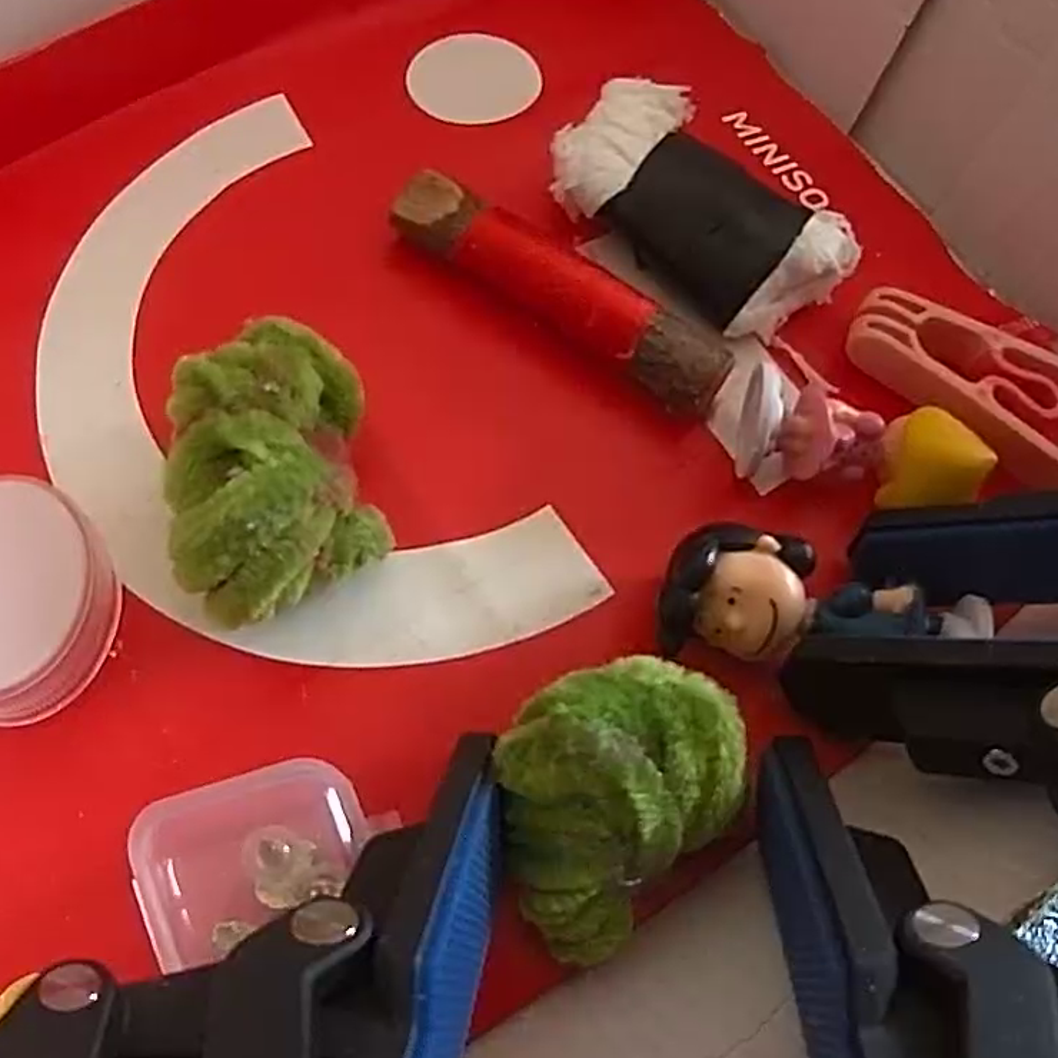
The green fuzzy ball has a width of 3 cm.
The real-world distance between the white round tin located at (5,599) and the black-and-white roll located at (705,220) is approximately 14 cm.
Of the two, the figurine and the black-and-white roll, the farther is the black-and-white roll.
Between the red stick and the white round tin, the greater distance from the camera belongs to the red stick.
